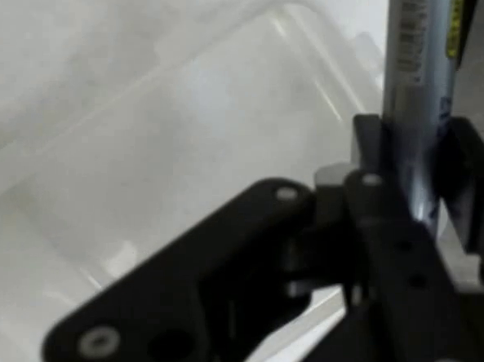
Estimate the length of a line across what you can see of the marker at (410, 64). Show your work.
True size ~ 1.7 cm
Opposite edges: (385, 62), (454, 68)
Size in pixels = sqrt((454 - 385)**2 + (68 - 62)**2) = 69 px
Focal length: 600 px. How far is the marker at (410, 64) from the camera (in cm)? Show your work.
Distance from the camera = focal length * true size / size in pixels = 600 * 1.7 / 69 = 14.8 cm
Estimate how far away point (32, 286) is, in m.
0.299
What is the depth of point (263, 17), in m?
0.283
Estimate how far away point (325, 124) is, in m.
0.302
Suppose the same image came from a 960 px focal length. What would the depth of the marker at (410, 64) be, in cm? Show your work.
Distance from the camera = focal length * true size / size in pixels = 960 * 1.7 / 69 = 23.7 cm
